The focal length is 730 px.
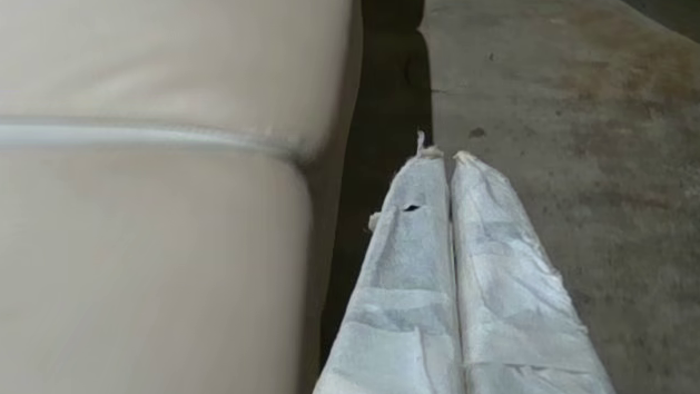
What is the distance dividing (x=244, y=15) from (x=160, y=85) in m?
0.095

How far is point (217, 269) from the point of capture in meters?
0.372

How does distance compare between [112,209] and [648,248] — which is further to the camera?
[648,248]

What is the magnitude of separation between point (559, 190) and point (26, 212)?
787mm

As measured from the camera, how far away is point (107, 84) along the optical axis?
0.477 m

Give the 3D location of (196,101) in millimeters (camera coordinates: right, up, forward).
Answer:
(-98, 61, 467)

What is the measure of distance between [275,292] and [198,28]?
0.237 meters

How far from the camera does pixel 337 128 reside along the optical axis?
1.611 ft

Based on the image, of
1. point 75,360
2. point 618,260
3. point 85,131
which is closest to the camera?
point 75,360

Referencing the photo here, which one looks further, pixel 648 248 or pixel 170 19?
pixel 648 248

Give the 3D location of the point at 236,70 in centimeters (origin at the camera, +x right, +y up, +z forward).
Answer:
(-7.6, 8.5, 49.1)

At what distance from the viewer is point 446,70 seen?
120.4 cm

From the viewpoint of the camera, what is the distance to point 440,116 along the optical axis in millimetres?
1127

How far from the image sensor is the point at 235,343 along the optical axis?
34.1cm

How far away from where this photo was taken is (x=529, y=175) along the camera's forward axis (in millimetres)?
1035

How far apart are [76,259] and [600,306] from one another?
697 mm

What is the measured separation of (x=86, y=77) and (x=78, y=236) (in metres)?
0.141

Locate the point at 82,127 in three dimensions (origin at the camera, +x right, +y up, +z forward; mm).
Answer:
(-163, 43, 449)

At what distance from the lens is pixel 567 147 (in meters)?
1.082

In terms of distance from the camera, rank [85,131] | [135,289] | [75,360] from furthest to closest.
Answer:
[85,131]
[135,289]
[75,360]

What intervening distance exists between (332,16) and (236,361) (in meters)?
0.307

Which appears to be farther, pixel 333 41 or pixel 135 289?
pixel 333 41

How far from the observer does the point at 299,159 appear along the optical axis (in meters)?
0.451
